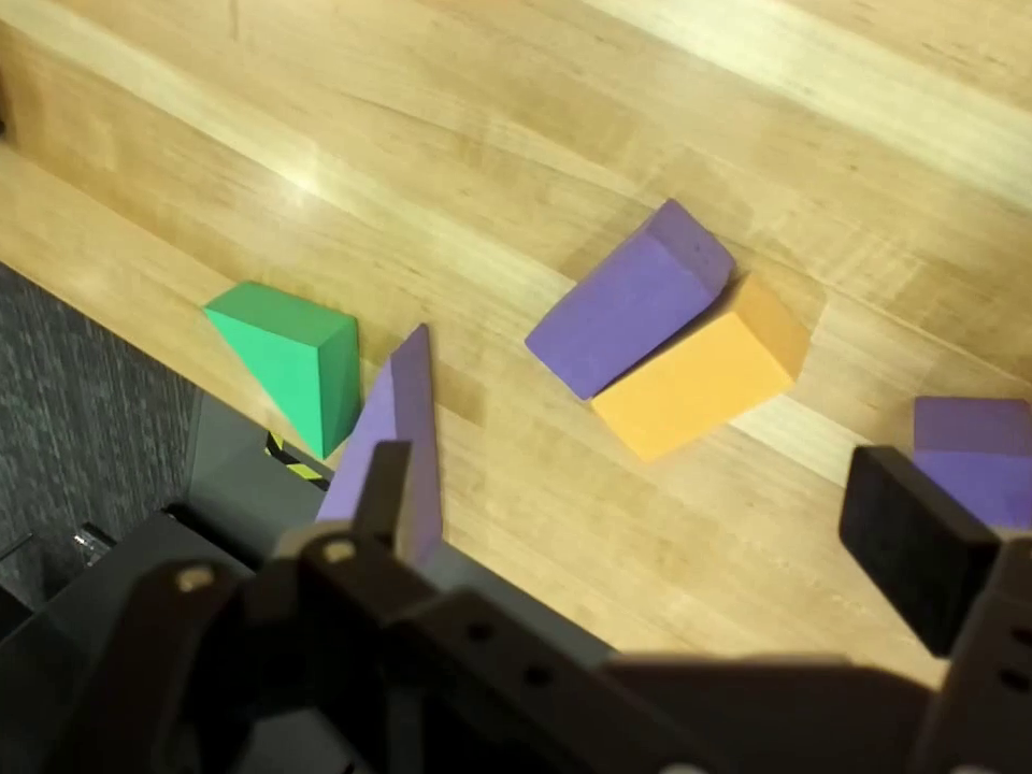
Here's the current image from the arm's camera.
<question>Is the purple block at column 660, row 277 more than 1.7 centimeters wide from edge to edge? Format: JSON</question>
<answer>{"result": true}</answer>
<question>I need the purple block at column 660, row 277 at the green block at column 292, row 340. Do I move it left or right in the picture? Format: JSON</question>
<answer>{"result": "left"}</answer>
